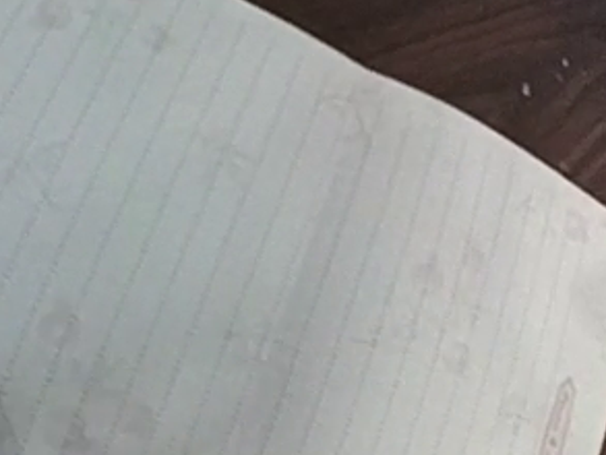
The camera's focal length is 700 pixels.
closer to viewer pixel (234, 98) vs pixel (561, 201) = Pixel (234, 98)
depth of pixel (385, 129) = 17 cm
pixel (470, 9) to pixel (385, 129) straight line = 5 cm
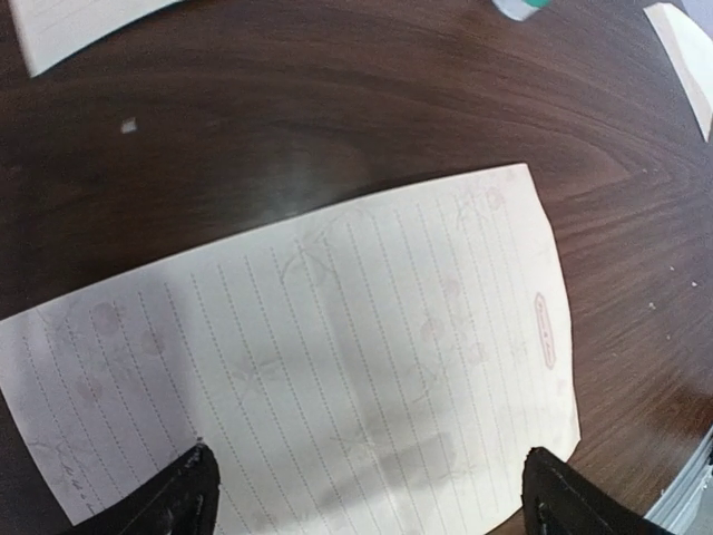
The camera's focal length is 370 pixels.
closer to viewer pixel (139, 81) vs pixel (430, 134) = Pixel (139, 81)
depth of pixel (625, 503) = 19 cm
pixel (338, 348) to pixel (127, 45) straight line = 12 cm
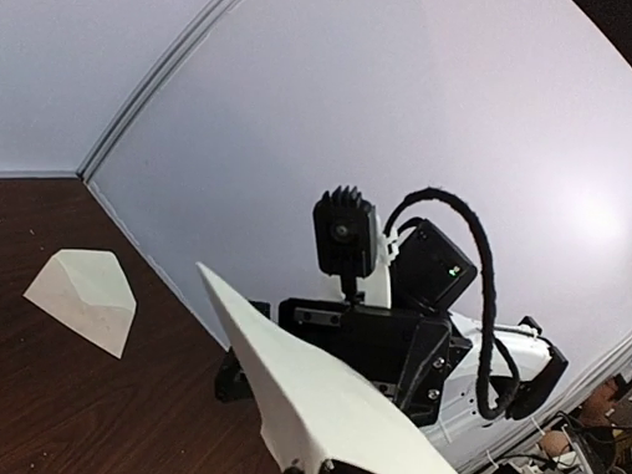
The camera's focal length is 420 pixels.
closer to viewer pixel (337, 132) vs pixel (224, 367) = Pixel (224, 367)
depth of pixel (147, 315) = 64 cm
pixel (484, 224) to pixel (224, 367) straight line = 59 cm
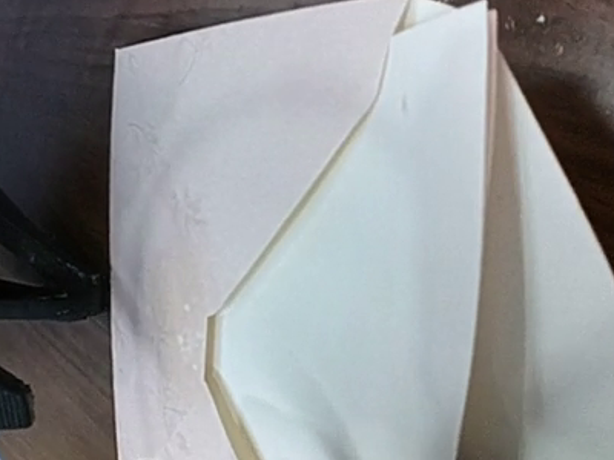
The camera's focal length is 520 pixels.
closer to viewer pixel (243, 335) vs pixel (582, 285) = Pixel (582, 285)
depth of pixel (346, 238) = 11 cm
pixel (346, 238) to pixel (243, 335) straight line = 4 cm
